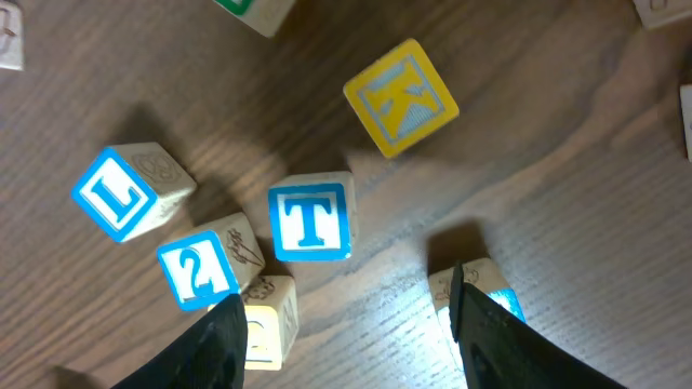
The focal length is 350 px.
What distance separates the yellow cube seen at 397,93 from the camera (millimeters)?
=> 121 mm.
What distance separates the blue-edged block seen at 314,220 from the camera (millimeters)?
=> 134 mm.
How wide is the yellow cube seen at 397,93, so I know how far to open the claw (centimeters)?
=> 3.0 cm.
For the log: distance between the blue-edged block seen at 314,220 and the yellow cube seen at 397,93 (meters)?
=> 0.055 m.
